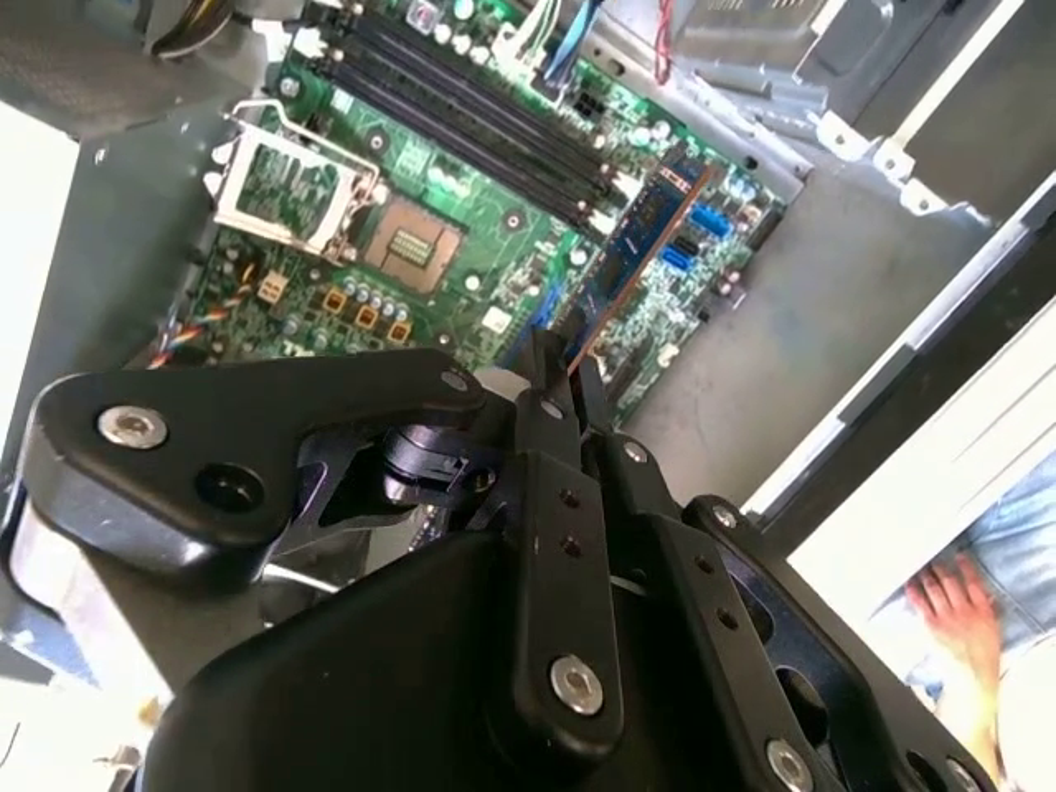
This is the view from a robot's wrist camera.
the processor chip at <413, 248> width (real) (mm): 41
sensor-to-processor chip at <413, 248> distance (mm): 334
